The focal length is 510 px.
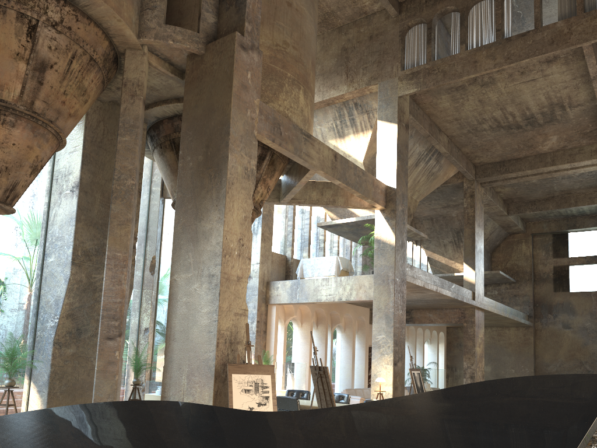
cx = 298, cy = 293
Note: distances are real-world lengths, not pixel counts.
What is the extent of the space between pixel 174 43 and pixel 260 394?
544 cm

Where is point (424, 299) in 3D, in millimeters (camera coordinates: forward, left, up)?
(17451, -4279, -212)

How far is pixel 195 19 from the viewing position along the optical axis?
9.87m

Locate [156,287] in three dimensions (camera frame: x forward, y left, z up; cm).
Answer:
(1329, 368, 14)

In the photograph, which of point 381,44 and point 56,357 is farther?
point 381,44

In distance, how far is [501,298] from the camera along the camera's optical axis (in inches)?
1082

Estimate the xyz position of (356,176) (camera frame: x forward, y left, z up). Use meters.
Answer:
(12.34, -1.40, 2.81)

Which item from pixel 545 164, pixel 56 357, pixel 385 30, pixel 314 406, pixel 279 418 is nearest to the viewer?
pixel 279 418

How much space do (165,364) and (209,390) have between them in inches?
39.5

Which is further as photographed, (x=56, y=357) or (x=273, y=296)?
(x=273, y=296)

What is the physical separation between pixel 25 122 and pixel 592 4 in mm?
12070

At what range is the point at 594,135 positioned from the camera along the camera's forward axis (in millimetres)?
16872

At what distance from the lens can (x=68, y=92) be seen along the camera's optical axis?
24.8 ft

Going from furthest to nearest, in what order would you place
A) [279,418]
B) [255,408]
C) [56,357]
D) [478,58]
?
[478,58] > [56,357] > [255,408] > [279,418]

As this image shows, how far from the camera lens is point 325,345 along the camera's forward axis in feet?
59.8

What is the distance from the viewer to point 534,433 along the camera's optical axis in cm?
61

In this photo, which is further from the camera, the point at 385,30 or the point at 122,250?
the point at 385,30

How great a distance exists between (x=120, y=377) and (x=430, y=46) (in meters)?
11.4

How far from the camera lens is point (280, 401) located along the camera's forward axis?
34.0 ft

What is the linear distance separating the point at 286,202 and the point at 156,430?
12869mm

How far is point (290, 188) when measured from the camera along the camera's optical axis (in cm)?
1257

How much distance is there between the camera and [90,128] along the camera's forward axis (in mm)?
9572

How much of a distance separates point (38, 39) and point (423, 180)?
1442 centimetres
